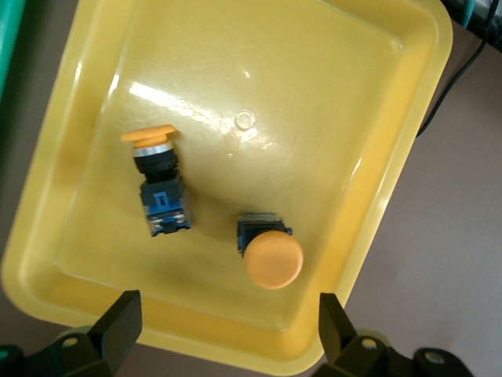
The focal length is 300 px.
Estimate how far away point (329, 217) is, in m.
0.27
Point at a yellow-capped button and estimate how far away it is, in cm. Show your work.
Position in the image: (272, 255)
Edges: (244, 259), (302, 259)
Size in the image = 302 - 244 = 58 px
Physical size ~ 3.7 cm
Distance = focal length * physical size / size in the image = 300 * 3.7 / 58 = 19.1 cm
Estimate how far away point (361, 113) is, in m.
0.26
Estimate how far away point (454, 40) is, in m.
0.26
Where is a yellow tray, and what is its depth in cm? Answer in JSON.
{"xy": [335, 78], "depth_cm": 25.4}
